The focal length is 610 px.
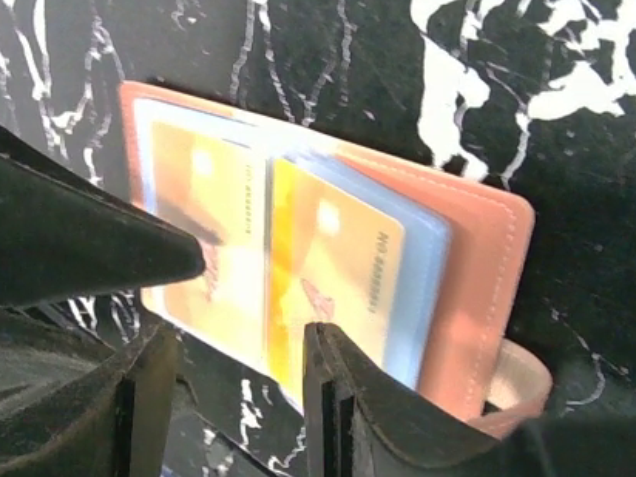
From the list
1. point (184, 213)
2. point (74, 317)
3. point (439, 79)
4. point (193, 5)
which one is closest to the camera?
point (439, 79)

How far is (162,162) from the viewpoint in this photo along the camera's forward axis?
219 mm

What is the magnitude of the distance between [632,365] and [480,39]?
0.279 ft

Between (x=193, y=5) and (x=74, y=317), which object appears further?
(x=74, y=317)

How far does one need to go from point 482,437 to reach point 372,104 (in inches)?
4.42

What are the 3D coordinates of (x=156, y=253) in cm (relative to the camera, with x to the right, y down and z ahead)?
(-5.3, 0.5, 19.6)

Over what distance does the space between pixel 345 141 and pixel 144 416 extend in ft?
0.330

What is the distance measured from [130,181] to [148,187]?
32 mm

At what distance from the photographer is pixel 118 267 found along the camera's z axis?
197mm

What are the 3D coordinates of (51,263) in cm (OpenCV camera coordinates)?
(-8.8, 0.8, 19.3)

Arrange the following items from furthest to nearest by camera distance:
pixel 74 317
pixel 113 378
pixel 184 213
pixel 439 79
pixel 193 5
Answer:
pixel 74 317 → pixel 184 213 → pixel 193 5 → pixel 439 79 → pixel 113 378

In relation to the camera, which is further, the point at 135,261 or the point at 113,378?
the point at 135,261

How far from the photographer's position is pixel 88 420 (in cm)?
8.0

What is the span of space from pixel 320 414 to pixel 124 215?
10.2cm

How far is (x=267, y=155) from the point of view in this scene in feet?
0.613

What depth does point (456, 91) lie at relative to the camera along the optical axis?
153mm

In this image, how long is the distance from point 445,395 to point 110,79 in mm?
175

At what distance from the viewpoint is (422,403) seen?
91mm

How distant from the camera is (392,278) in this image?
169mm

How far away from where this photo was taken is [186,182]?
21.5 centimetres

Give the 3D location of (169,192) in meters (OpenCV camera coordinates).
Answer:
(-0.056, -0.017, 0.223)

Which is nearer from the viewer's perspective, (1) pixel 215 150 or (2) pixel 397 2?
(2) pixel 397 2

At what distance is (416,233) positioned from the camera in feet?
0.526
